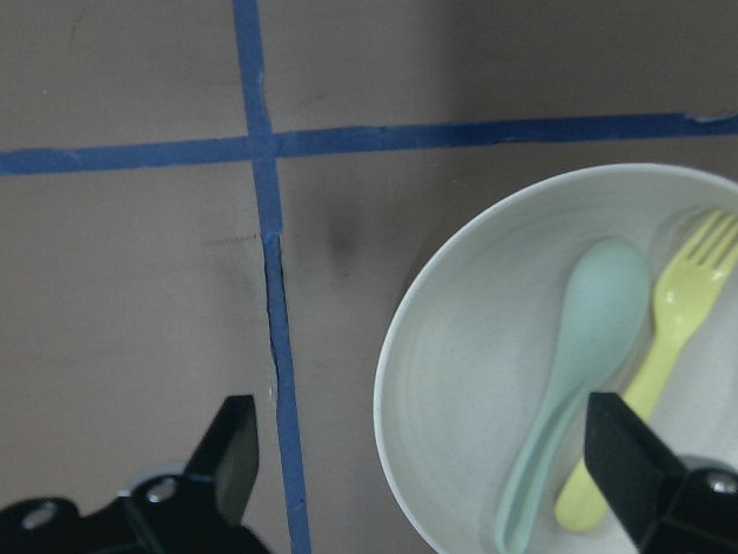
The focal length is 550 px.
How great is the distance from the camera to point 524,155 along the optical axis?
0.213m

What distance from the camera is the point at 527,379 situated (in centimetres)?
23.7

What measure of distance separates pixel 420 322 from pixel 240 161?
97 mm

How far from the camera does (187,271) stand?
225mm

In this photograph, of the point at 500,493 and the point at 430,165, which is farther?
the point at 500,493

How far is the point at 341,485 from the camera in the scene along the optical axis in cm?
25.1

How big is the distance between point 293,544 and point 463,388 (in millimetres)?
111

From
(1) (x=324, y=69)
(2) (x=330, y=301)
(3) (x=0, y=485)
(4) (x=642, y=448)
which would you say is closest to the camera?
(4) (x=642, y=448)

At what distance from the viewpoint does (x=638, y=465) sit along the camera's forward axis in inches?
4.44

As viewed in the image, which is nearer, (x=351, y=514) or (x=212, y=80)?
(x=212, y=80)

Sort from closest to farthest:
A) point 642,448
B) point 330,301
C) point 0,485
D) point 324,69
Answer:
point 642,448, point 324,69, point 330,301, point 0,485

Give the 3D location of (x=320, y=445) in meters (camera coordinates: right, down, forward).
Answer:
(-0.022, 0.075, 0.246)

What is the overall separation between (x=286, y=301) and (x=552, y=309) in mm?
111

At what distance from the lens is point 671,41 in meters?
0.202

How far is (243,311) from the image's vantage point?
23.0 centimetres

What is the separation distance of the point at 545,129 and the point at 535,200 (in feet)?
0.089

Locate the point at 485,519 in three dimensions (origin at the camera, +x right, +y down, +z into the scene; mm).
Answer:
(55, 113, 256)

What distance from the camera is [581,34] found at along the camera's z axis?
20.1 centimetres

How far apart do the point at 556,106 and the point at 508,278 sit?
69 millimetres

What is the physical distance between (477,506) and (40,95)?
0.250 meters

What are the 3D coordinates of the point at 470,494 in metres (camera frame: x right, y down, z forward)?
(0.047, 0.100, 0.252)

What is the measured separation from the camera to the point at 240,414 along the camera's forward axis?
0.433 ft

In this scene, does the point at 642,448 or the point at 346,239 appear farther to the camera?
the point at 346,239
